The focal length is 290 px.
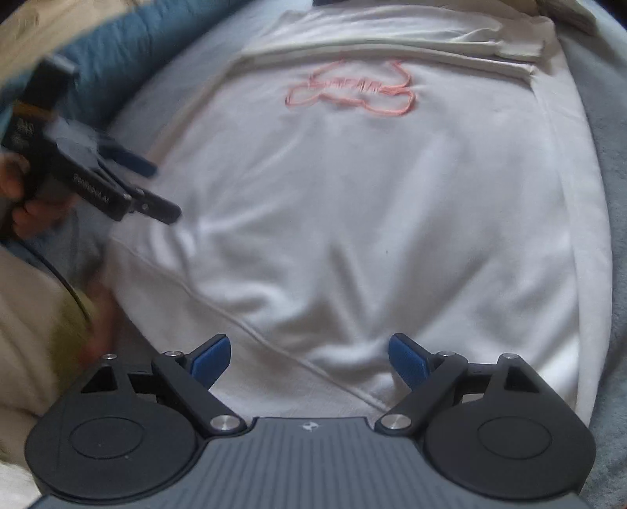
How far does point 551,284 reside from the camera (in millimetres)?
131

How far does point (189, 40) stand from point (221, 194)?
2.526 feet

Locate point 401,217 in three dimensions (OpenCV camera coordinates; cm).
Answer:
(5.9, -3.3, 18.2)

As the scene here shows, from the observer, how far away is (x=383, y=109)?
0.22 m

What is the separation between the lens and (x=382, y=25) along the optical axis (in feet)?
0.93

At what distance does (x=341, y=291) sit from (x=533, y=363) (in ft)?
0.41

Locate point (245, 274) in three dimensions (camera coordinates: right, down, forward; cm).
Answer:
(-4.7, 0.4, 20.9)

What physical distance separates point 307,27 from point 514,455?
0.52m

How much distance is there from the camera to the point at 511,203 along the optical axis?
0.16 meters

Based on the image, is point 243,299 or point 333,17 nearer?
point 243,299

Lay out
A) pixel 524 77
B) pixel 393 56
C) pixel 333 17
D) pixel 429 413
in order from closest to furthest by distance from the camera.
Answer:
pixel 429 413 → pixel 524 77 → pixel 393 56 → pixel 333 17

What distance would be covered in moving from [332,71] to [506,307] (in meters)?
0.29

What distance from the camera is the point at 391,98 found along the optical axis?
0.741 ft

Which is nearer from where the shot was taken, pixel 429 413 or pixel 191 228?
pixel 429 413

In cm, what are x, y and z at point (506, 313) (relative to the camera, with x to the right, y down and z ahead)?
(11.1, 2.5, 13.9)

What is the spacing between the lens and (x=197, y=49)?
0.55m

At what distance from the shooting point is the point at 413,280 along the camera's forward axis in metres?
0.17

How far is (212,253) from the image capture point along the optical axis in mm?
227

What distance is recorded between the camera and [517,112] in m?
0.18

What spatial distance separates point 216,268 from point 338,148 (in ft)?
0.45

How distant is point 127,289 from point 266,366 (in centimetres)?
18.5

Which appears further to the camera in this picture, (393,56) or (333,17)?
(333,17)

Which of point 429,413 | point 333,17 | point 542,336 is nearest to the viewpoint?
point 429,413
